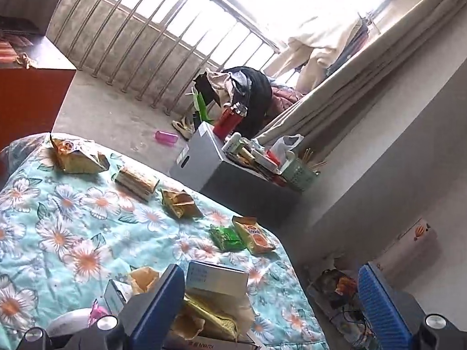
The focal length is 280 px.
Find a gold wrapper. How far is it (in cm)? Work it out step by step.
Position in the image: (178, 201)
Opposite edges: (167, 189), (193, 217)
Size in pixels = sqrt((193 - 167)^2 + (217 - 189)^2) = 38 px
Physical size ≈ 7.1 cm
Distance = focal length * physical size / size in pixels = 280 * 7.1 / 38 = 52.3 cm
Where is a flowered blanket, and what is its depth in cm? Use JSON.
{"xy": [57, 234], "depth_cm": 27.3}
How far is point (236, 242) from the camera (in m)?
0.547
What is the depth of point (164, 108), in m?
2.180
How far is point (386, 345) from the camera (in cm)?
8.2
